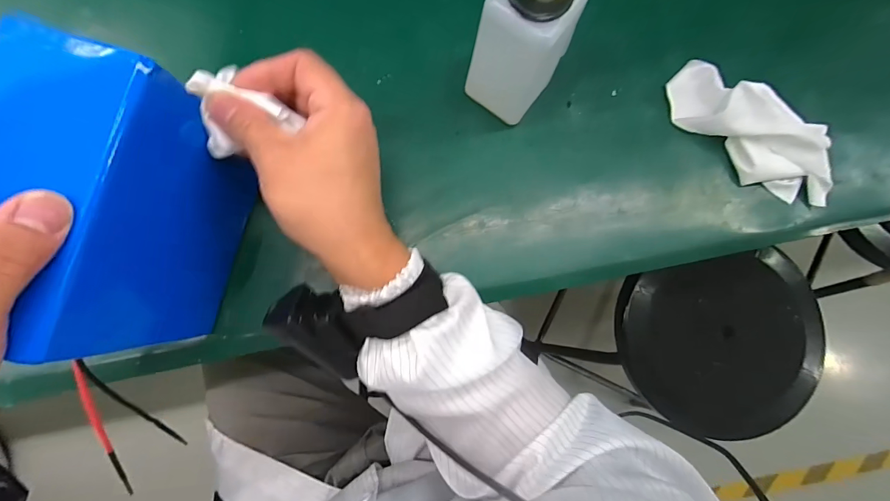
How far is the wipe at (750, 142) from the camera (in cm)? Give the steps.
Edges: (671, 78), (830, 189)
Actual size ~ 15.5 cm
Apparent size = sqrt((830 - 671)**2 + (189 - 78)**2) = 194 px
Focal length ~ 400 px
Depth = focal length * actual size / apparent size = 400 * 15.5 / 194 = 32.0 cm
